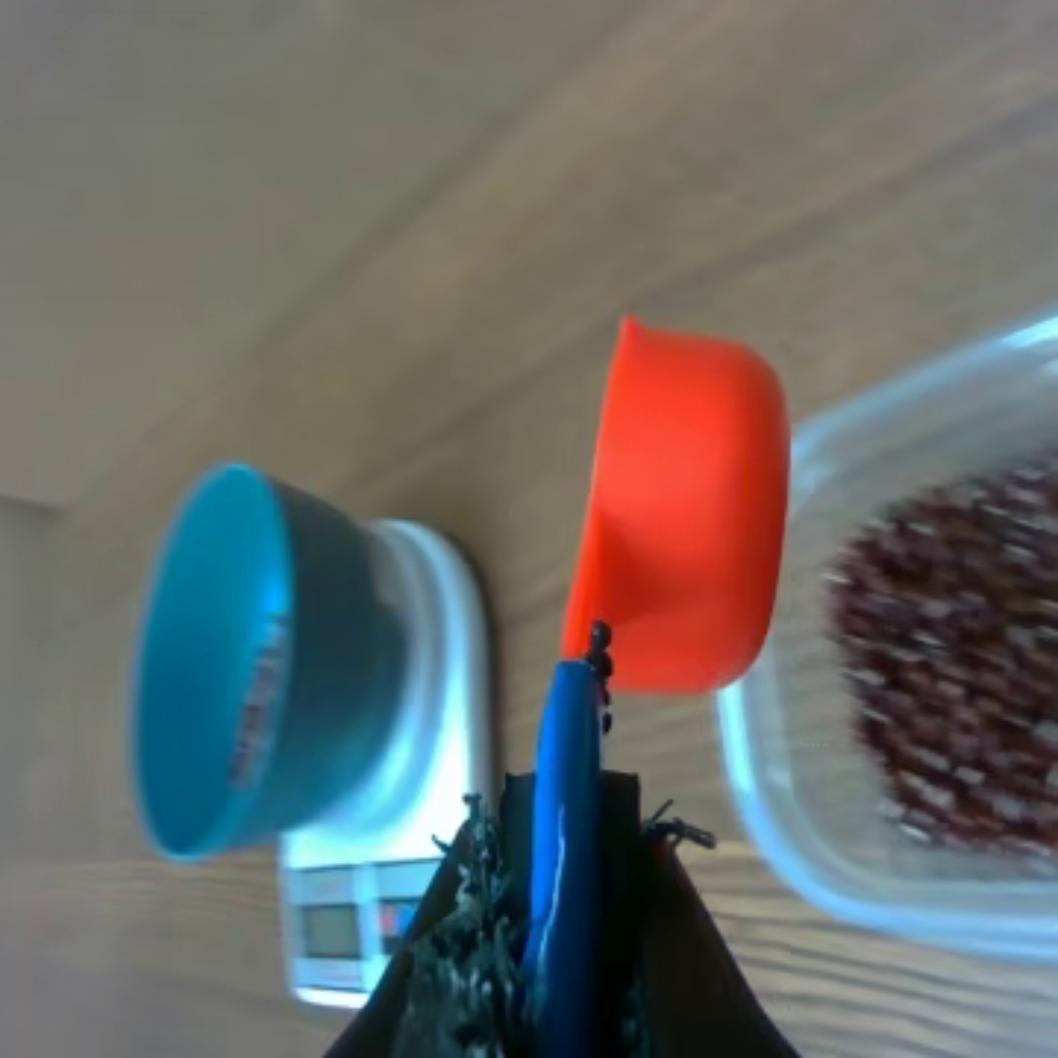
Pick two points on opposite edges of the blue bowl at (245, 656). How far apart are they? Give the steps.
Physical size ≈ 13.9 cm
Edges: (240, 845), (299, 491)
Apparent size = √((299 − 240)² + (845 − 491)²) = 359 px
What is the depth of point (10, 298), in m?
0.66
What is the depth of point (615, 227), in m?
0.42
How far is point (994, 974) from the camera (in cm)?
24.5
